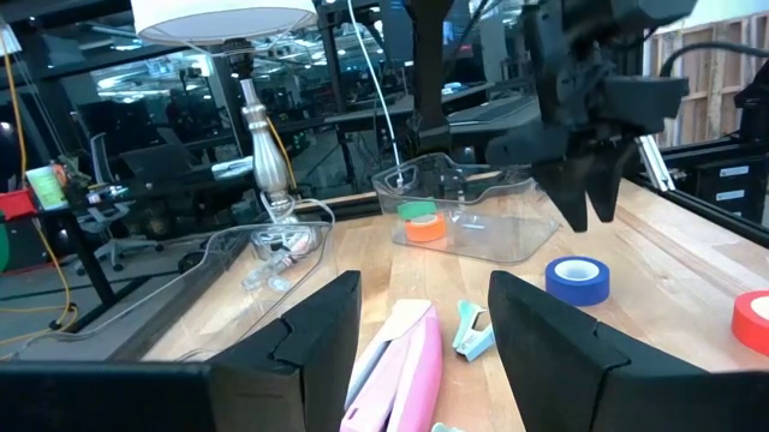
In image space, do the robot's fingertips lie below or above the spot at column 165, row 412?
above
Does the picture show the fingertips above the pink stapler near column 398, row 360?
yes
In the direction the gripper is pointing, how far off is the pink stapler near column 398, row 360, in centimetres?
16.2
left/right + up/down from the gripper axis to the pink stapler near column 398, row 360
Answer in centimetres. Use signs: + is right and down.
(-0.2, 16.0)
